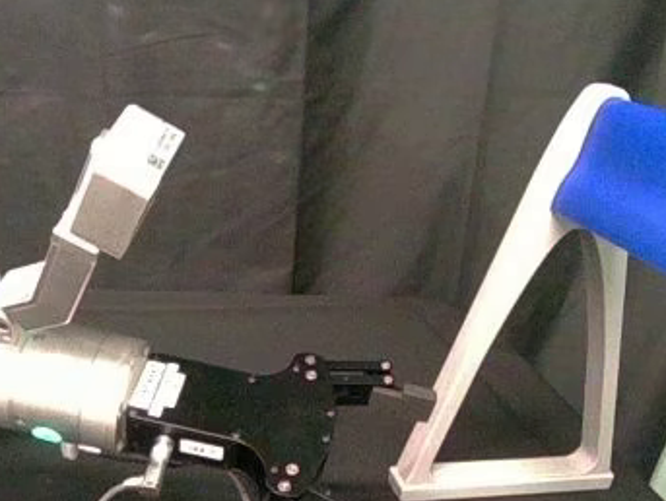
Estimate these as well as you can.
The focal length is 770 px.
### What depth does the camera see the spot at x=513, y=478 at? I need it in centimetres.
Around 54.4 centimetres.

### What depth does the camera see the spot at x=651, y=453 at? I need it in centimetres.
Around 98.7 centimetres.

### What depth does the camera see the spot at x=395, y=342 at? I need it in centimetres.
Around 76.6 centimetres.

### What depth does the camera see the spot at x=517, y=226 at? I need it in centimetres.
Around 47.1 centimetres.

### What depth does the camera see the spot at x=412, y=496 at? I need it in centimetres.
Around 51.5 centimetres.

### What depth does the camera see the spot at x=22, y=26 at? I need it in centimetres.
Around 71.8 centimetres.

